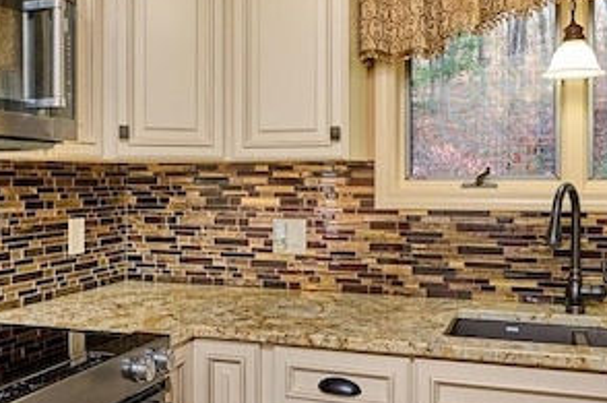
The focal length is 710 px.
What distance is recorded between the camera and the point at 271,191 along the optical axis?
2.53 metres

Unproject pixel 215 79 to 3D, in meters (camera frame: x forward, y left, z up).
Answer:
(2.27, 0.28, 0.39)

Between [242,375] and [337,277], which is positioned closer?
[242,375]

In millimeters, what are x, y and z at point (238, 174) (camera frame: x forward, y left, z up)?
(2556, 232, 99)

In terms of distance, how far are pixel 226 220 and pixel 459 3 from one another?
3.62 ft

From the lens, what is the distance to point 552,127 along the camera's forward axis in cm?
230

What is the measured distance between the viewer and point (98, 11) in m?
2.07

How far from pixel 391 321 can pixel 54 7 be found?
1207mm

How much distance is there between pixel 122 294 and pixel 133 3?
38.1 inches

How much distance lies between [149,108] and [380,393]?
1070 mm

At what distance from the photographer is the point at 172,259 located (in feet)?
8.74

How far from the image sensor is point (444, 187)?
2.38 m

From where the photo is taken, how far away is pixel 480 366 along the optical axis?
1.73m

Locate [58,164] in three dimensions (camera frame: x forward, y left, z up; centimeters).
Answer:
(237, 81, 13)

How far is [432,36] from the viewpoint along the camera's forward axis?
2.26m

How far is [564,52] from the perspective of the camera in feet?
6.54

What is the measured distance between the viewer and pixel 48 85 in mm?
1695

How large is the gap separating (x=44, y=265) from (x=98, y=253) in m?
0.27

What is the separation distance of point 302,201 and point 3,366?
3.91 ft

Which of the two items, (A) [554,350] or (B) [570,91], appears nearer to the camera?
(A) [554,350]
